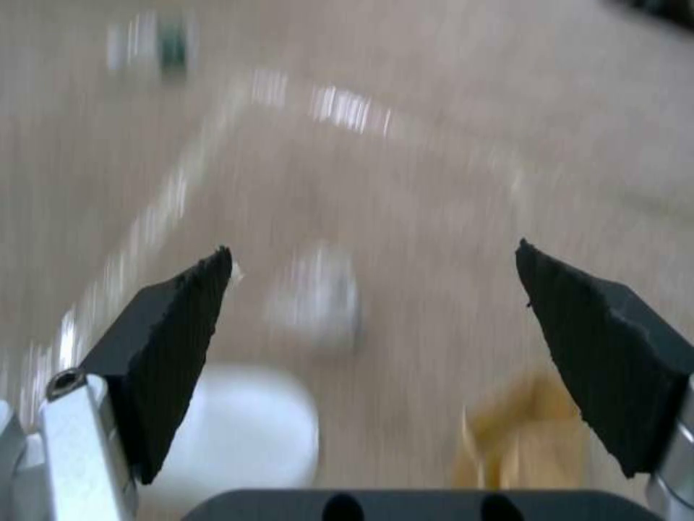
Looking at the bottle located at column 173, row 43 and the white slipper located at column 238, row 427, what sits nearer the lens is the white slipper.
When the surface at column 306, row 129 and the surface at column 3, row 184 are compared by distance to the camera, the closer is the surface at column 3, row 184.
The distance between the lens and the surface at column 66, row 66 is 685mm.
The surface at column 102, row 185 appears at a camera distance of 544mm.
Measured from the camera, the surface at column 108, row 117 sits behind the surface at column 568, row 465 by 239mm.
The Euclidean distance from the surface at column 3, row 184 to the white slipper located at column 238, row 427 measures 461mm.
